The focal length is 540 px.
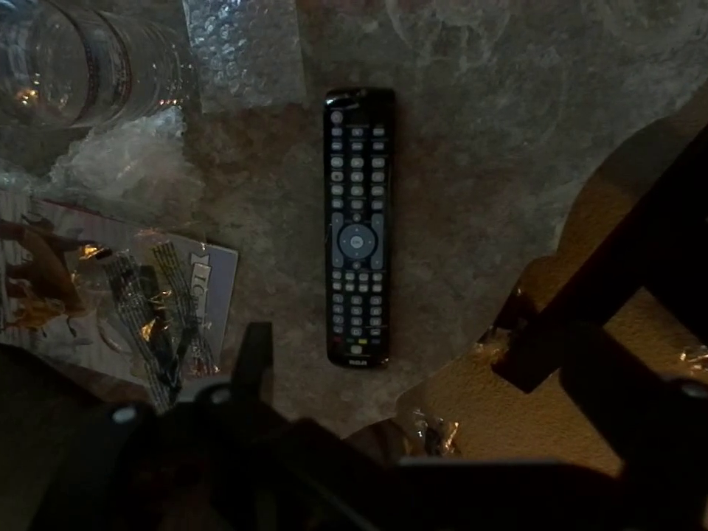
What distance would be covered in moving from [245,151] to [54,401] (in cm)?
28.7

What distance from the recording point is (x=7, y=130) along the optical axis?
426mm

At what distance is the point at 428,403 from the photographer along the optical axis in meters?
1.07

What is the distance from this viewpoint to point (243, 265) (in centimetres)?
43.0

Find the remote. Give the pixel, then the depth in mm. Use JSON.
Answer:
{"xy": [358, 235], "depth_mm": 380}

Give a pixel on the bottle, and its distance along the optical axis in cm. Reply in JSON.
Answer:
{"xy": [87, 66], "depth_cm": 26.4}

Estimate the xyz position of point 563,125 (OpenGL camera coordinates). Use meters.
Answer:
(0.137, 0.092, -0.366)

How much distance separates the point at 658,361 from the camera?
3.263 ft

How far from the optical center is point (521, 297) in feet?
3.21

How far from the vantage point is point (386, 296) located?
0.40 meters

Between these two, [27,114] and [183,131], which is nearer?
[27,114]

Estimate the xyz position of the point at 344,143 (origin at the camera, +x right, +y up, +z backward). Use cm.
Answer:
(-0.7, 8.2, -36.3)

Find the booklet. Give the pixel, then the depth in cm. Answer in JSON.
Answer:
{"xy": [43, 272], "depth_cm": 44.4}

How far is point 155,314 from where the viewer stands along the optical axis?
0.43 m

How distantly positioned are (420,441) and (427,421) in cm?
4.7

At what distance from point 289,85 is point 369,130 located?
6.9 cm

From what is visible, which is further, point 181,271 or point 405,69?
point 181,271

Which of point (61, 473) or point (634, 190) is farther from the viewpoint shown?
point (634, 190)

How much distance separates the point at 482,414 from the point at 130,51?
94.4cm

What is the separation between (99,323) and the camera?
1.502 feet
